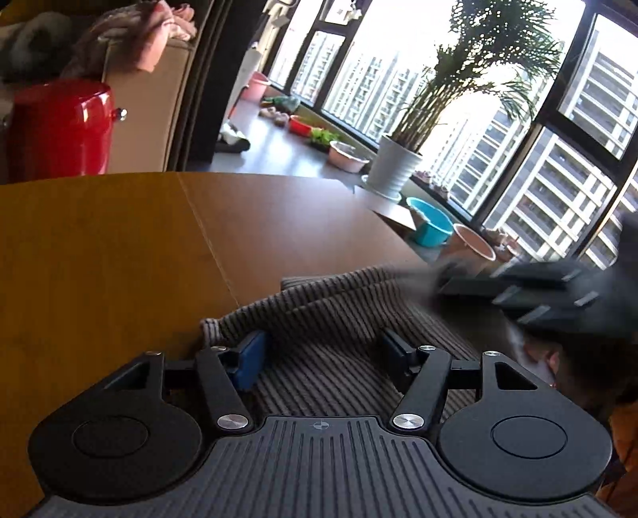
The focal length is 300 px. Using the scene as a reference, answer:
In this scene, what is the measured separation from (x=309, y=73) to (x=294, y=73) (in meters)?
0.268

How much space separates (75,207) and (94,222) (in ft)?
0.111

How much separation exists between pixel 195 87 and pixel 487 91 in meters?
1.678

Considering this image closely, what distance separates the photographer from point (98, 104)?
38.3cm

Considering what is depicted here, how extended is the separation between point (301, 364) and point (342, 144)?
2.428 meters

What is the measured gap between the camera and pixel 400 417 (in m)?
0.064

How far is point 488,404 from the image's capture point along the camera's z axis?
0.062 m

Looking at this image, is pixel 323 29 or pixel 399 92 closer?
pixel 399 92

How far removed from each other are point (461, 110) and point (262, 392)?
7.173ft

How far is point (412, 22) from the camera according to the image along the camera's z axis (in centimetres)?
183.2

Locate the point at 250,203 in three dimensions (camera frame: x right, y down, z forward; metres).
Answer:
(-0.077, -0.066, 0.317)

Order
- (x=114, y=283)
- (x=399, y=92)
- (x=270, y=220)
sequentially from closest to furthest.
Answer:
(x=114, y=283)
(x=270, y=220)
(x=399, y=92)

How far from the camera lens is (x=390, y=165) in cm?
180.2

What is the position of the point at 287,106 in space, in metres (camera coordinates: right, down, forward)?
(-0.346, -1.658, 2.834)

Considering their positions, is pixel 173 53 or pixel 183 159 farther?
pixel 183 159

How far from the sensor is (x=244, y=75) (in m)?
1.442

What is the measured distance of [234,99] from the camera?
1521 mm

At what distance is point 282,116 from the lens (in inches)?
103.24

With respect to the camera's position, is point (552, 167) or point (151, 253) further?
point (552, 167)

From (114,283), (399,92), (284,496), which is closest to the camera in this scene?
(284,496)

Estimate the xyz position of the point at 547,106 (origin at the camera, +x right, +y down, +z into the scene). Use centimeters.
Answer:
(139.6, -96.6, 124.4)

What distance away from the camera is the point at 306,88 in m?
2.914

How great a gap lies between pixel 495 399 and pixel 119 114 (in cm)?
67.8
